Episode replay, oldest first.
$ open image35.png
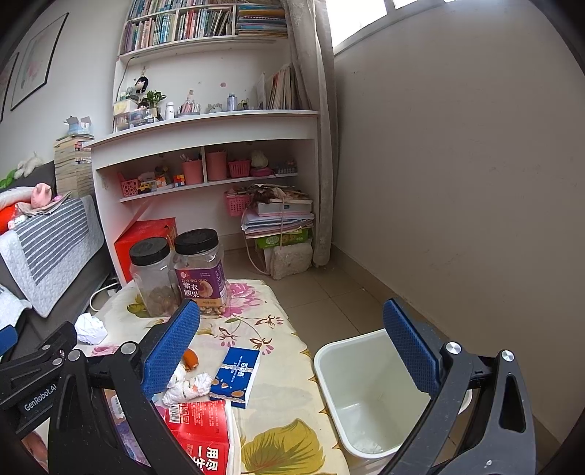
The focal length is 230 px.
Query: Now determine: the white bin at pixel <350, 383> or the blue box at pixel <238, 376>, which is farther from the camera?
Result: white bin
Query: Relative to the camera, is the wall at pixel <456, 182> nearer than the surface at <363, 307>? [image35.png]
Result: Yes
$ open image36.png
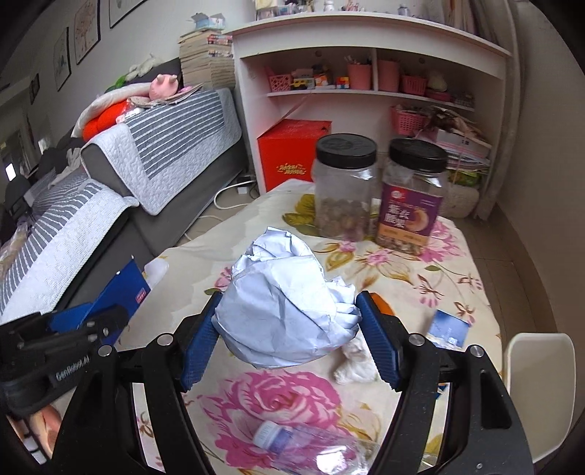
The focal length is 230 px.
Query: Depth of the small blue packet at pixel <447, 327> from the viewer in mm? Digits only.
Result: 214
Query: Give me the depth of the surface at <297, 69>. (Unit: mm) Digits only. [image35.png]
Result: 852
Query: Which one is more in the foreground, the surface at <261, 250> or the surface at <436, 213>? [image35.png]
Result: surface at <436, 213>
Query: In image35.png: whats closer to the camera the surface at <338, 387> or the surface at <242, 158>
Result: surface at <338, 387>
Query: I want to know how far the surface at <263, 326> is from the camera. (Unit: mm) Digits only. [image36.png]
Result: 86
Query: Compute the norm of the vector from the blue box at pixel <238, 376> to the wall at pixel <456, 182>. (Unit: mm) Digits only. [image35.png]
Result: 640
